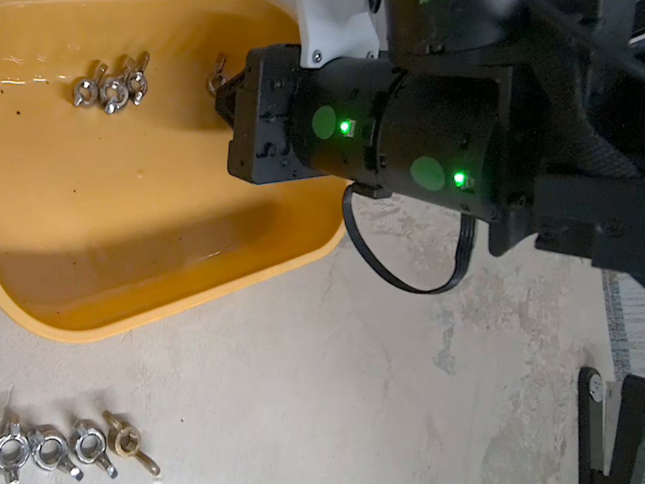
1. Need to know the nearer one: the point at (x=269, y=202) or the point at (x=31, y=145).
Pretty sure it's the point at (x=31, y=145).
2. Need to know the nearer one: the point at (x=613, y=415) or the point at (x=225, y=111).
Pretty sure it's the point at (x=225, y=111).
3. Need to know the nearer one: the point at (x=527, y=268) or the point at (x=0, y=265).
Pretty sure it's the point at (x=0, y=265).
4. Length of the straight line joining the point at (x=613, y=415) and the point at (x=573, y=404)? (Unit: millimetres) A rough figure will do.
I'd say 45 mm.
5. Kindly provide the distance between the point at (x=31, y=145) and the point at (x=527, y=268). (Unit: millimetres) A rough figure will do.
My estimate is 532 mm.
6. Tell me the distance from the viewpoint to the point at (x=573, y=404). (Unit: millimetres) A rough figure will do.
Depth: 647 mm.
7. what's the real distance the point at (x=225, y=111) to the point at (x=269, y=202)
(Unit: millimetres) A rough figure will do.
The distance is about 76 mm.
